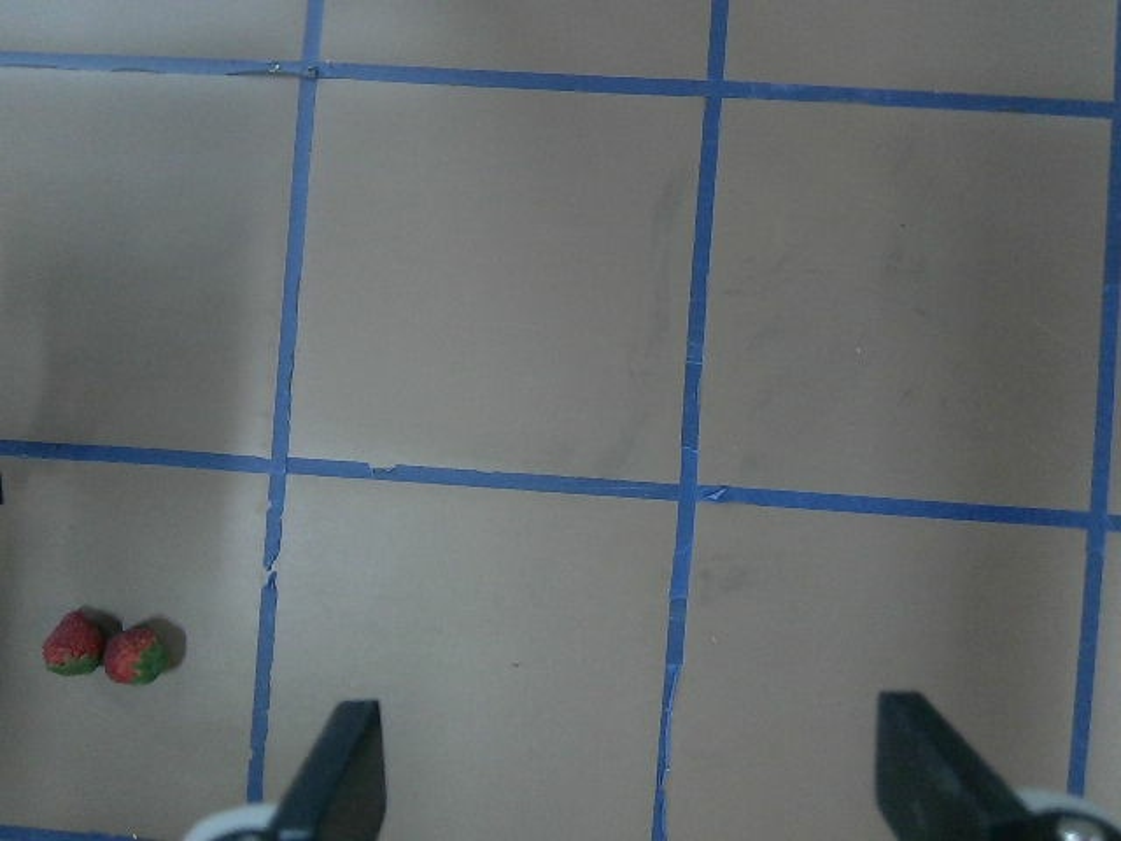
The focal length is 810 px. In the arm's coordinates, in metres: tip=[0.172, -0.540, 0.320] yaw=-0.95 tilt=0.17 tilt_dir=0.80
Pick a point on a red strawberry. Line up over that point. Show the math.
Red strawberry: pixel (76, 643)
Spot straight below the gripper: (608, 557)
Error right in the image ≈ -0.309 m
Error up in the image ≈ -0.043 m
Image right, in the arm's axes = (cos(yaw), sin(yaw)) = (cos(-0.95), sin(-0.95)) = (0.582, -0.813)
Image up, in the arm's axes = (-sin(yaw), cos(yaw)) = (0.813, 0.582)
Move = error right · image right + error up · image up = -0.309 · (0.582, -0.813) + (-0.043) · (0.813, 0.582) = (-0.215, 0.226) m
New position = tip + move = (0.172, -0.540) + (-0.215, 0.226) = (-0.043, -0.314) m
Length of the move = √((-0.215)² + 0.226²) = 0.312 m
Already lined up (within 0.02 m)? 0.312 ≥ 0.02, so no
